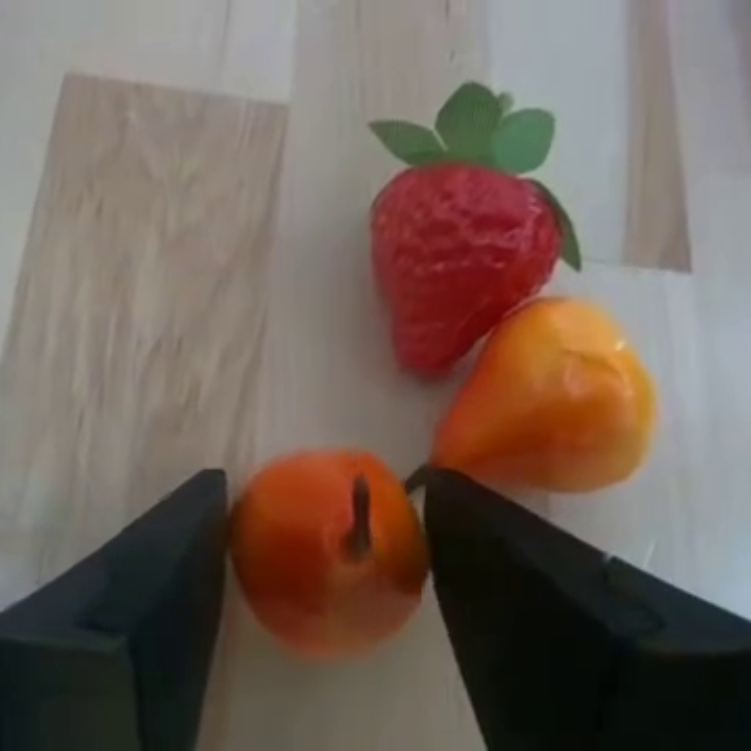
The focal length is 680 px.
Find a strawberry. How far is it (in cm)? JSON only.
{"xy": [455, 247], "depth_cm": 10.6}
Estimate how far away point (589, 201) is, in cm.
14.1
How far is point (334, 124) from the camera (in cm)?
14.0
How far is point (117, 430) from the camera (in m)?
0.117
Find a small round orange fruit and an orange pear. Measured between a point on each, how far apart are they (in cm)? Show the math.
Small round orange fruit: pixel (326, 551), depth ≈ 9.1 cm
Orange pear: pixel (547, 397), depth ≈ 9.7 cm
Gap across the image ≈ 3.8 cm
Depth gap = 9.7 - 9.1 = 0.6 cm
Distance = √(gap across the image² + depth gap²) = √(3.8² + 0.6²) = 3.8 cm
